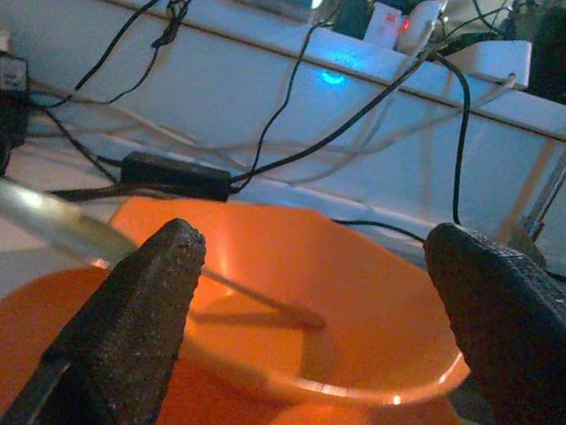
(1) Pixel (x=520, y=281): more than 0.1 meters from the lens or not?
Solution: Nope
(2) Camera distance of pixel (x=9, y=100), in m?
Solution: Depth: 0.408 meters.
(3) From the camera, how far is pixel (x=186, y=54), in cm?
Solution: Estimated at 44.0 centimeters.
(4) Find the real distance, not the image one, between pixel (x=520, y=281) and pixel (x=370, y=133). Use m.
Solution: Estimated: 0.422 meters.
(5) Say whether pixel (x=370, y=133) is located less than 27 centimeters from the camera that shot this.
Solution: Nope
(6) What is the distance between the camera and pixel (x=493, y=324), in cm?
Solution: Maybe 7.2 centimeters.
